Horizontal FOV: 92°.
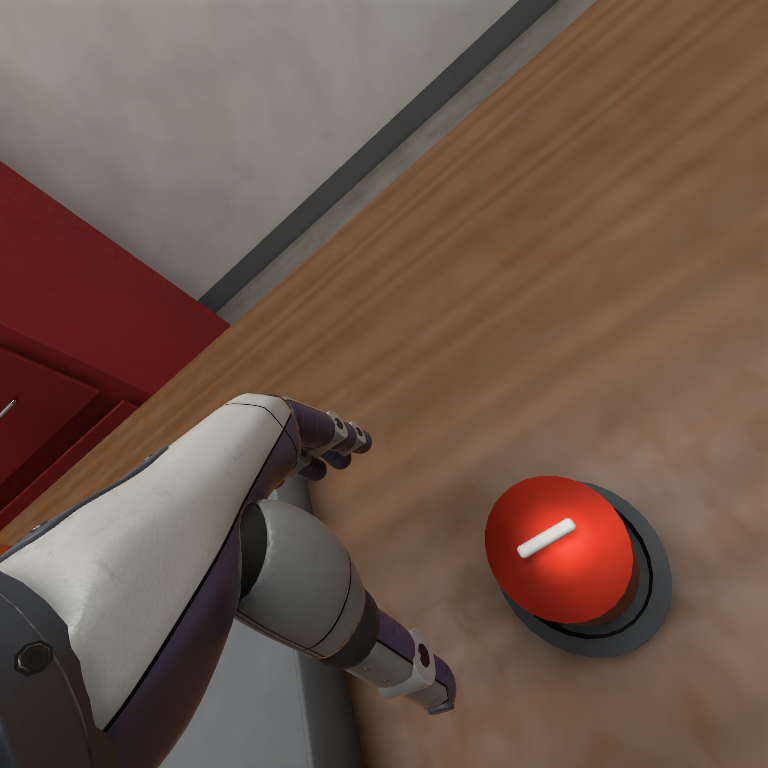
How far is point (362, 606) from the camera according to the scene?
0.350ft

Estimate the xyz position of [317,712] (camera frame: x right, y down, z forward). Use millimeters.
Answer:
(-41, 204, 229)

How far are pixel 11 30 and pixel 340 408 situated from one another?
122.92 inches

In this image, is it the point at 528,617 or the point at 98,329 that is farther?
the point at 98,329

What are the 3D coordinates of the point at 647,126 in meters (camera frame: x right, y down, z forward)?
(0.262, -0.256, 0.367)

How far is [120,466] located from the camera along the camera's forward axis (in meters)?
0.656

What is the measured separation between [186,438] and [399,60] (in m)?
3.346

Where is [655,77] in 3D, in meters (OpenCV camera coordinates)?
(0.289, -0.327, 0.394)

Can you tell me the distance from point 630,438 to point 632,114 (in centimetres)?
36.1

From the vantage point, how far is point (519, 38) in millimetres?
2671

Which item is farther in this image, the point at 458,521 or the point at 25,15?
the point at 25,15

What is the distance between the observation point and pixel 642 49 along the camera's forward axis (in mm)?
428

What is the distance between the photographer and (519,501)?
19.8 cm

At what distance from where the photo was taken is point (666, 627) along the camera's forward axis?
0.193 metres

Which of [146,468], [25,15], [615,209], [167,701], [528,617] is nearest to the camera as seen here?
[167,701]

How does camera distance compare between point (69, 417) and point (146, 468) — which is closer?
point (146, 468)

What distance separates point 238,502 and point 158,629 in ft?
0.101

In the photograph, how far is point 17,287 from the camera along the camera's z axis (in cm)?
157.9

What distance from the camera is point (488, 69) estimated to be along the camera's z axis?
2703 mm

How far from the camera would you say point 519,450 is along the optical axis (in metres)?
0.280

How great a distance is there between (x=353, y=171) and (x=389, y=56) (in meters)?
0.741

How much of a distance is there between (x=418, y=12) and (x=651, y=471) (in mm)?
3332

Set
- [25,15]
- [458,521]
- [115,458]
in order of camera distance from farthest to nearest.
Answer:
[25,15]
[115,458]
[458,521]
